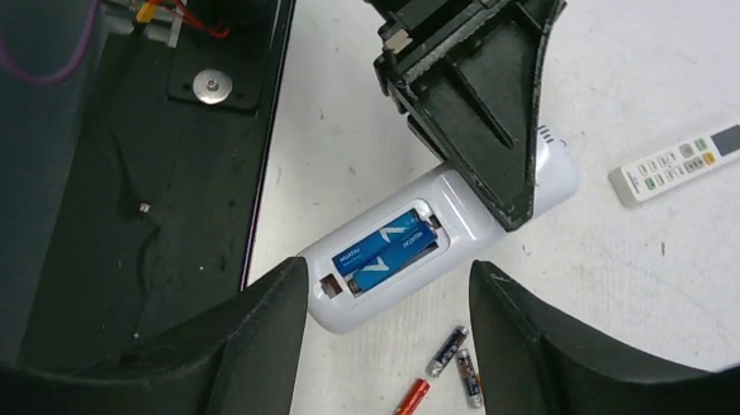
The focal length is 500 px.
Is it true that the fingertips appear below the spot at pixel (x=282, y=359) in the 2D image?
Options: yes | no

no

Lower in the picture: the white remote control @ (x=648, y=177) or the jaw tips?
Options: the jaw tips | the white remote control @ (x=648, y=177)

the jaw tips

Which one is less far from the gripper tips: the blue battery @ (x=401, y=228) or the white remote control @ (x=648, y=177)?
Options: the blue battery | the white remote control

the blue battery

